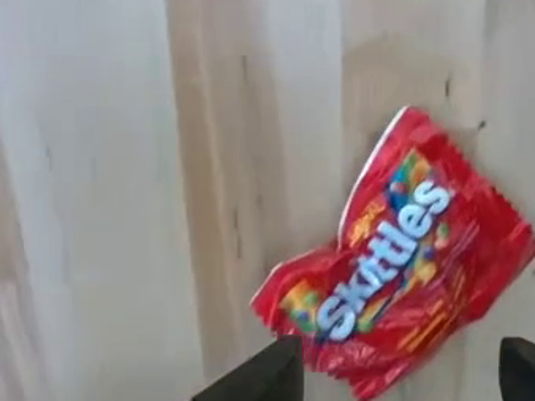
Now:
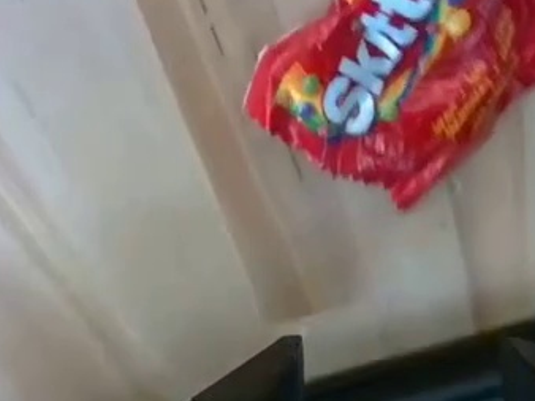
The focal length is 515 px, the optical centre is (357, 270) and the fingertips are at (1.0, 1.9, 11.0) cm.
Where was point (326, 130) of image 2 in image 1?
[315, 334]
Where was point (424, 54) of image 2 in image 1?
[399, 289]
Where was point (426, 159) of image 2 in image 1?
[388, 366]
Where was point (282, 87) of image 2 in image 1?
[288, 296]
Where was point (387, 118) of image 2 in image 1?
[362, 330]
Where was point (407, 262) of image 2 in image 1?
out of view
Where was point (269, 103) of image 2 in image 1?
[274, 306]
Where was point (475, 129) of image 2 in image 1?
[429, 346]
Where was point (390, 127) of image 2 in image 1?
[364, 338]
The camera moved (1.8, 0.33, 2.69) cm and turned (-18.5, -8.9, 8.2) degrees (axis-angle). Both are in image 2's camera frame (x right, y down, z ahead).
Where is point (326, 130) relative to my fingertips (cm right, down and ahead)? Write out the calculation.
In image 1: (315, 334)
Lens distortion: small
Corrected for the turn = (315, 334) rotated by (18.5, 8.9, -8.2) degrees = (393, 166)
Disparity in x = 393 − 326 = 67 px
Pixels from centre = 393 − 357 = 36 px
Depth = (focal length × move right − pixels from centre × move ahead) / disparity = (515 × 1.8 − 36 × 2.69) / 67 = (927 − 96.84) / 67 = 830.16 / 67 = 12.4 cm
Right of the camera = (x − centre x) × depth / focal length = (326 − 357) × 12.4 / 515 = -0.7 cm
Down from the camera = (y − centre y) × depth / focal length = (130 − 270) × 12.4 / 515 = -3.4 cm
Offset = (right, down, depth) − fingertips = (-0.7, -3.4, 12.4) − (1.0, 1.9, 11.0) = (-1.7, -5.3, 1.4) cm
Between the fingers? no
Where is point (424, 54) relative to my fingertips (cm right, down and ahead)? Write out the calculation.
In image 1: (399, 289)
Lens distortion: small
Corrected for the turn = (399, 289) rotated by (18.5, 8.9, -8.2) degrees = (475, 104)
Disparity in x = 475 − 424 = 51 px
Pixels from centre = 475 − 357 = 118 px
Depth = (focal length × move right − pixels from centre × move ahead) / disparity = (515 × 1.8 − 118 × 2.69) / 51 = (927 − 317.42) / 51 = 609.58 / 51 = 12.0 cm
Right of the camera = (x − centre x) × depth / focal length = (424 − 357) × 12.0 / 515 = 1.6 cm
Down from the camera = (y − centre y) × depth / focal length = (54 − 270) × 12.0 / 515 = -5.0 cm
Offset = (right, down, depth) − fingertips = (1.6, -5.0, 12.0) − (1.0, 1.9, 11.0) = (0.6, -6.9, 1.0) cm
Between the fingers? no
